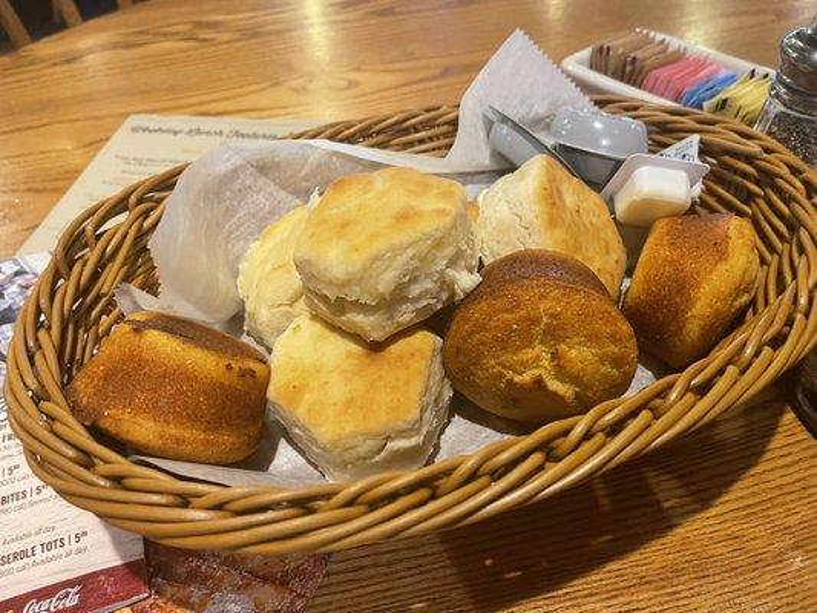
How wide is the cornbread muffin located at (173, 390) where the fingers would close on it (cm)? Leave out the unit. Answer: 6.7
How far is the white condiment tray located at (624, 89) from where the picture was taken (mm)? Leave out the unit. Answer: 548
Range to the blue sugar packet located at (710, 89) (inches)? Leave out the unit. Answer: 21.1
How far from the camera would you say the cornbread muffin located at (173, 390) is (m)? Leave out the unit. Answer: 0.359
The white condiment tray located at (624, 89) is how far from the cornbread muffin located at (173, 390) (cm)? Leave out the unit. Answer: 31.1
